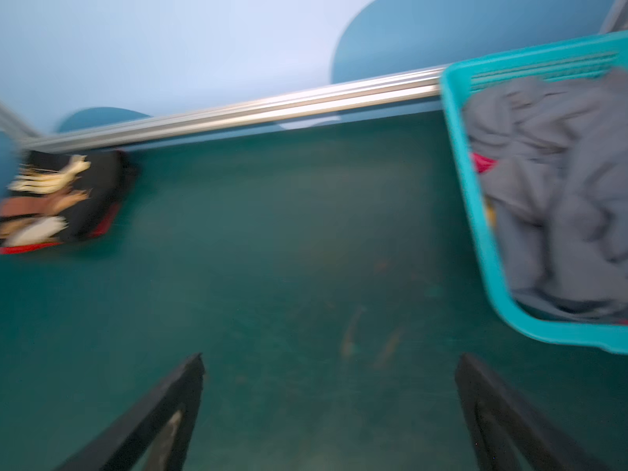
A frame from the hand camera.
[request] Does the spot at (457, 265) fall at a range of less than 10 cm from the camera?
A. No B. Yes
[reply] A.
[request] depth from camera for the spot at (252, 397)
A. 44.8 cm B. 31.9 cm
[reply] B.
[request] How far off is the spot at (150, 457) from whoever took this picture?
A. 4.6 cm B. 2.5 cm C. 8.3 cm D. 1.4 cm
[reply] C.
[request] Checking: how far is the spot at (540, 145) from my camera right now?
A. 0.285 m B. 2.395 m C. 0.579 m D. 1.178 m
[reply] A.
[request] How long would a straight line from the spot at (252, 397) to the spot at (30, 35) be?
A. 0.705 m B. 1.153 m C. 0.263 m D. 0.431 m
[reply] A.
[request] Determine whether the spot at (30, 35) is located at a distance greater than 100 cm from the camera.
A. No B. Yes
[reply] A.
